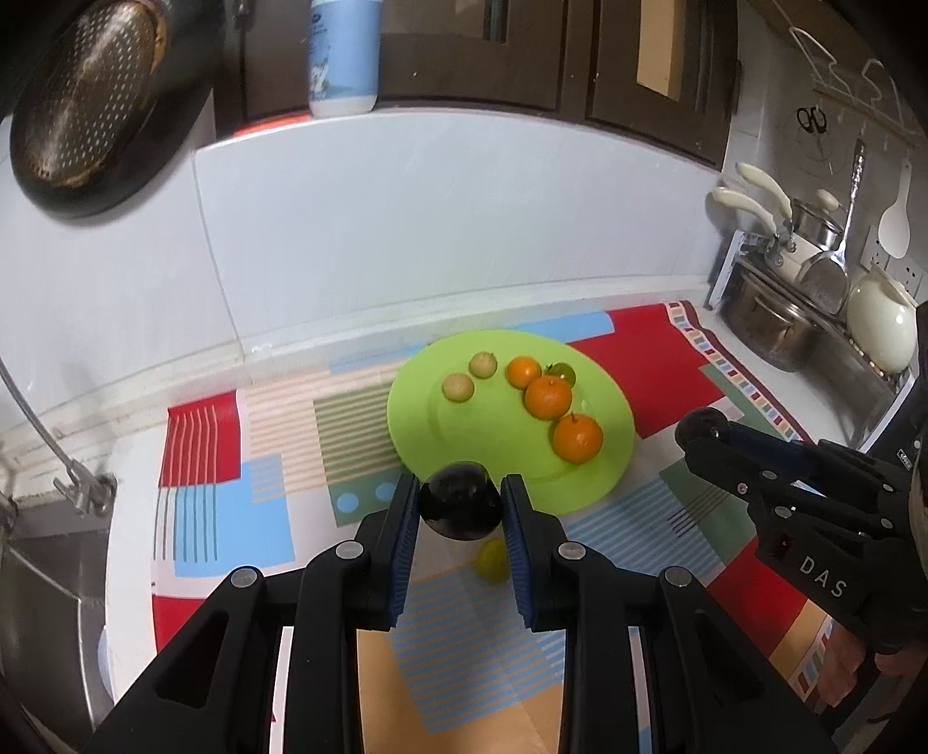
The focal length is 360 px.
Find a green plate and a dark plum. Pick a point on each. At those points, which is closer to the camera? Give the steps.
Green plate: at (609, 468), depth ≈ 26.3 cm
Dark plum: at (461, 500), depth ≈ 10.6 cm
Comparison: 10.6 < 26.3
Closer: dark plum
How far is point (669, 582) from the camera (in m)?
0.06
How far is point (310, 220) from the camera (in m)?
0.25
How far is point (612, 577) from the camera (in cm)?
6.6
